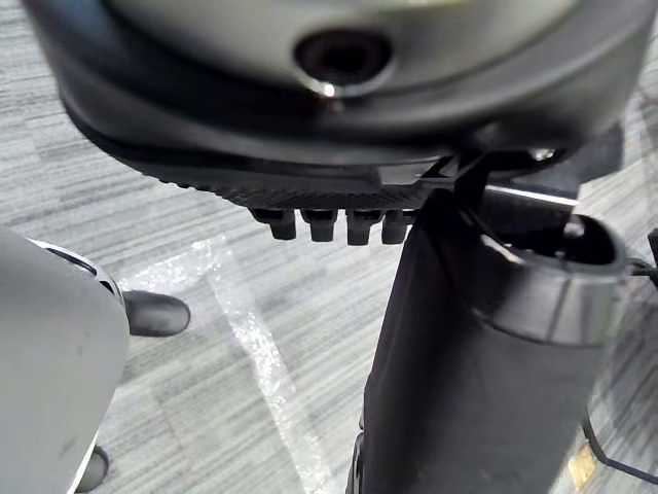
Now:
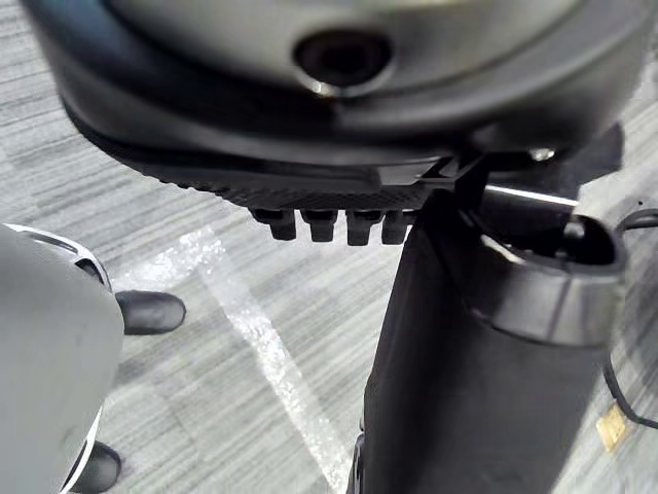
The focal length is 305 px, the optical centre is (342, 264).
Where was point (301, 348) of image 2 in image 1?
[298, 363]
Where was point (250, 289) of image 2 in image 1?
[255, 300]
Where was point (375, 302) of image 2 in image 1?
[374, 322]
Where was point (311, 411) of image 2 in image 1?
[300, 427]
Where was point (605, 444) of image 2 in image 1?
[575, 483]
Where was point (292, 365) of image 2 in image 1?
[287, 380]
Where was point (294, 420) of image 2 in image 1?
[283, 435]
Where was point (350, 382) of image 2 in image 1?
[340, 401]
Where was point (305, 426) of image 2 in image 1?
[293, 442]
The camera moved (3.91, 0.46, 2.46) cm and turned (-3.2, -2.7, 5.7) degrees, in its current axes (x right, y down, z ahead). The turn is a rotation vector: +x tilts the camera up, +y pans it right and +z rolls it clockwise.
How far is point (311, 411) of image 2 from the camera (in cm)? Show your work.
Match in image 1: (300, 427)
Lens distortion: small
Corrected for the turn = (300, 427) rotated by (3.2, 2.7, -5.7) degrees = (331, 408)
Shift in x = 331 - 311 = 20 px
Pixels from centre = 331 - 342 = -11 px
Depth = (focal length × move right - pixels from centre × move ahead) / shift = (305 × 3.91 - (-11) × 2.46) / 20 = (1192.55 - (-27.06)) / 20 = 1219.61 / 20 = 61.0 cm
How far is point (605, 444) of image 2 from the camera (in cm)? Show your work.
Match in image 1: (575, 483)
Lens distortion: small
Corrected for the turn = (575, 483) rotated by (3.2, 2.7, -5.7) degrees = (610, 441)
Shift in x = 610 - 605 = 5 px, too small to triangulate
Depth ≈ 96.8 cm
